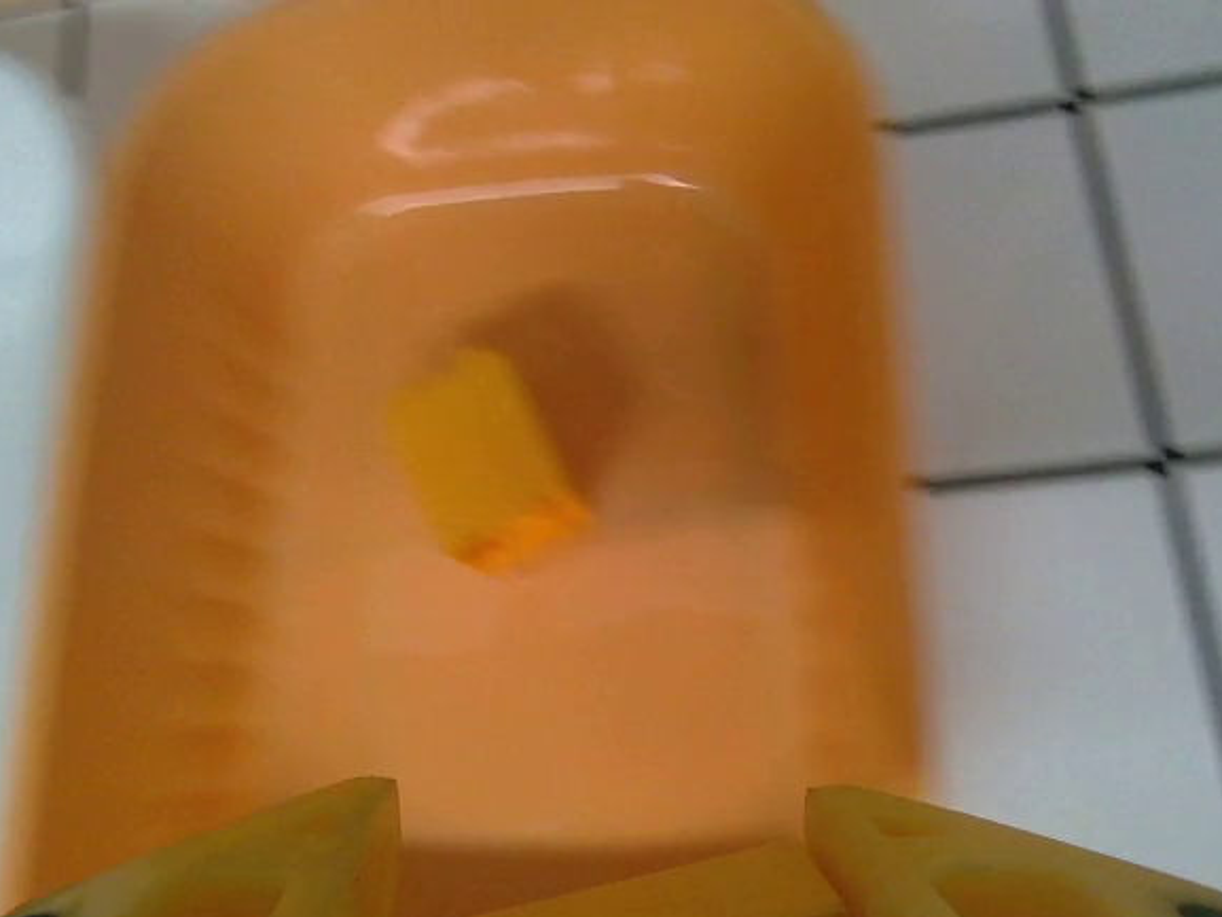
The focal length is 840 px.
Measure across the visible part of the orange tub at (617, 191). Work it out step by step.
Real span: about 15.9 cm
Edge pixels: (66, 461), (896, 461)
Apparent span = 896 - 66 = 830 px
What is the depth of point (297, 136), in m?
0.201
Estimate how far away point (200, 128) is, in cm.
18.7
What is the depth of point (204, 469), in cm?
20.3
